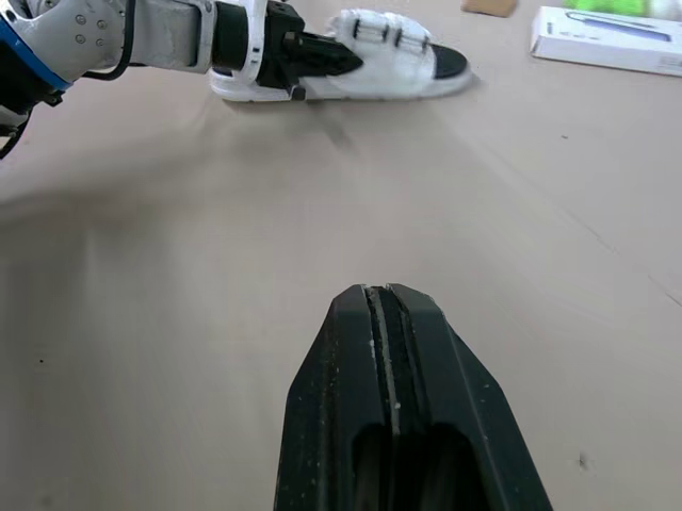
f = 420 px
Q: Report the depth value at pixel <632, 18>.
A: About 517 millimeters from the camera.
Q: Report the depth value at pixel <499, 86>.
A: About 434 millimeters from the camera.
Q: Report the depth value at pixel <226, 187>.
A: About 316 millimeters from the camera.
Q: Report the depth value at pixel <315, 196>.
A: About 311 millimeters from the camera.
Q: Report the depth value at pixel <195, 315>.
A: About 237 millimeters from the camera.
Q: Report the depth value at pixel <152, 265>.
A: About 263 millimeters from the camera.
